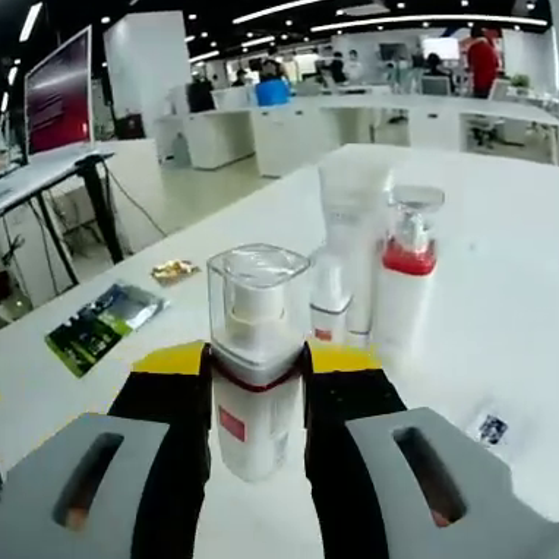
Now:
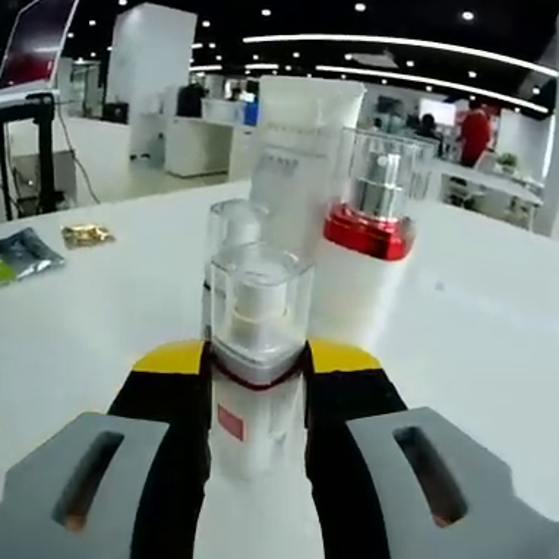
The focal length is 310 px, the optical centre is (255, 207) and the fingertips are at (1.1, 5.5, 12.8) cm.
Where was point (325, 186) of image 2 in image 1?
[377, 231]
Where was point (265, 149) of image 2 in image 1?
[332, 210]
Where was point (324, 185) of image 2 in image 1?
[376, 230]
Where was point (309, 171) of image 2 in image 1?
[365, 222]
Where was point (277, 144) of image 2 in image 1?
[339, 204]
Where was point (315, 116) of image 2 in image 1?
[364, 184]
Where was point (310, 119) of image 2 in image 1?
[361, 185]
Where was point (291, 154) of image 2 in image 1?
[351, 211]
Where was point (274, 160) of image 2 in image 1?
[340, 216]
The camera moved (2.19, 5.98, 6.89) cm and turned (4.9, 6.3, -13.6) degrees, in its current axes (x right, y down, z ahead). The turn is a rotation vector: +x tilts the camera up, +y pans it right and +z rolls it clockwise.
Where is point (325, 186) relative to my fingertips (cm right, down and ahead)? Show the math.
Match in image 1: (377, 231)
Lens distortion: small
Corrected for the turn = (377, 231) rotated by (-4.9, -6.3, 13.6) degrees = (329, 280)
Shift in y = 280 - 186 = 94 px
Pixels from centre = 280 - 207 = 73 px
Depth = (focal length * move down - pixels from centre * move ahead) / shift = (310 * 5.98 - 73 * 6.89) / 94 = (1853.8 - 502.97) / 94 = 1350.83 / 94 = 14.4 cm
Right of the camera = (x - centre x) * depth / focal length = (325 - 255) * 14.4 / 310 = 3.3 cm
Down from the camera = (y - centre y) * depth / focal length = (186 - 207) * 14.4 / 310 = -1.0 cm
Offset = (right, down, depth) - fingertips = (3.3, -1.0, 14.4) - (1.1, 5.5, 12.8) = (2.2, -6.5, 1.6) cm
Would closing now pinch that exact spot? no
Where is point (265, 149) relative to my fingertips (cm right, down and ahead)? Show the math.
Match in image 1: (332, 210)
Lens distortion: small
Corrected for the turn = (332, 210) rotated by (-4.9, -6.3, 13.6) degrees = (291, 250)
Shift in y = 250 - 149 = 101 px
Pixels from centre = 250 - 207 = 43 px
Depth = (focal length * move down - pixels from centre * move ahead) / shift = (310 * 5.98 - 43 * 6.89) / 101 = (1853.8 - 296.27) / 101 = 1557.53 / 101 = 15.4 cm
Right of the camera = (x - centre x) * depth / focal length = (265 - 255) * 15.4 / 310 = 0.5 cm
Down from the camera = (y - centre y) * depth / focal length = (149 - 207) * 15.4 / 310 = -2.9 cm
Offset = (right, down, depth) - fingertips = (0.5, -2.9, 15.4) - (1.1, 5.5, 12.8) = (-0.6, -8.4, 2.6) cm
Would closing now pinch that exact spot? no
